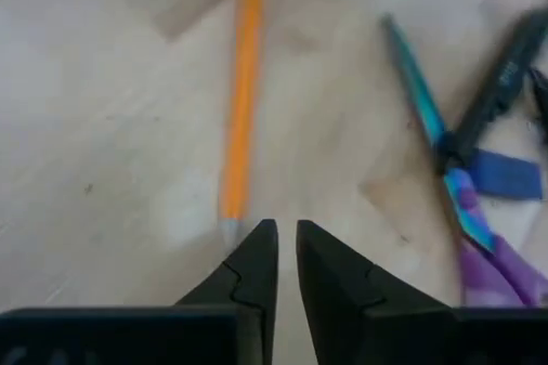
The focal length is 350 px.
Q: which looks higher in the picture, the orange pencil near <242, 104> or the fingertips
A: The orange pencil near <242, 104>
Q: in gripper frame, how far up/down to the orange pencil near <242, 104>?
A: Up 3.5 centimetres
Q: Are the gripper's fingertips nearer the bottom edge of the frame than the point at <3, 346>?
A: No
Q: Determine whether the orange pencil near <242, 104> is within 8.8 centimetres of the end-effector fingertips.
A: Yes
